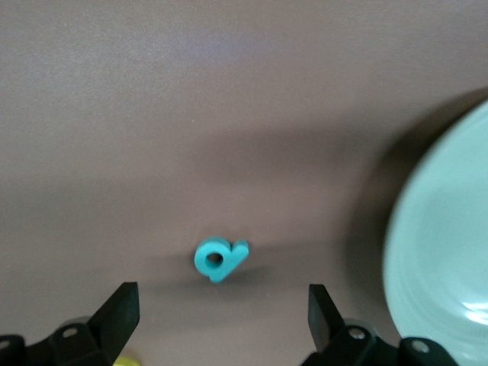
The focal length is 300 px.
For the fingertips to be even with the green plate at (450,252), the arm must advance 1.7 centimeters.
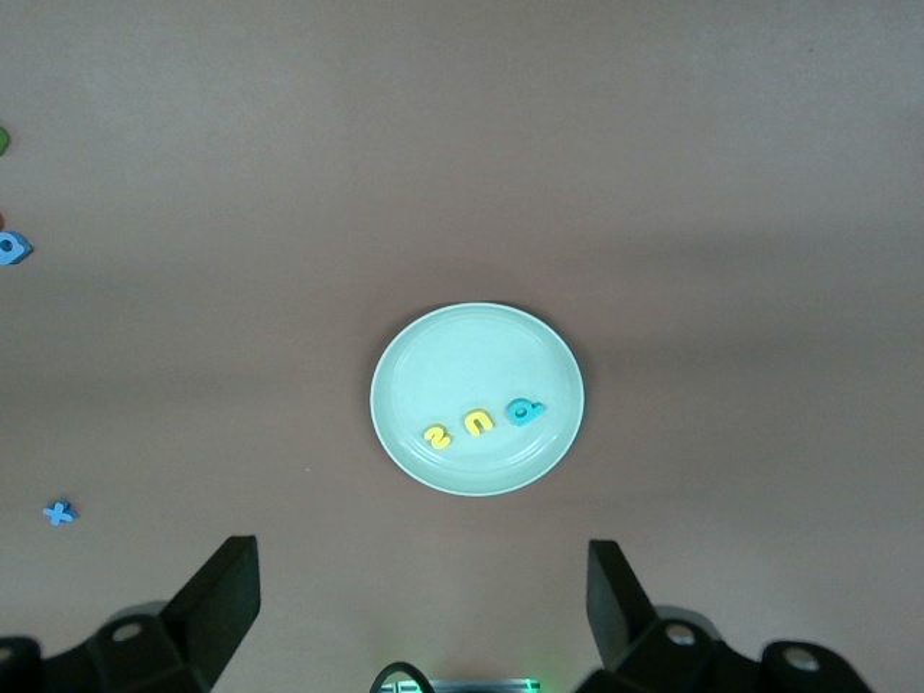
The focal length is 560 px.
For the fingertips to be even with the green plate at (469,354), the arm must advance 36.5 centimeters.
